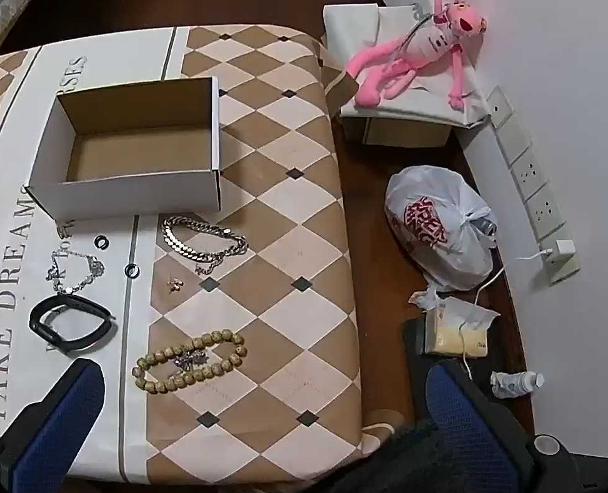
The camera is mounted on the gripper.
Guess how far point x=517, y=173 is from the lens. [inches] 29.1 inches
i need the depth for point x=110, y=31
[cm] 110.0 centimeters
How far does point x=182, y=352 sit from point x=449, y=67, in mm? 894 millimeters
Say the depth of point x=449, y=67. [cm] 84.3 centimeters
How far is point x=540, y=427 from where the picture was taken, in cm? 66.0 centimeters
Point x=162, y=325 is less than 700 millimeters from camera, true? Yes
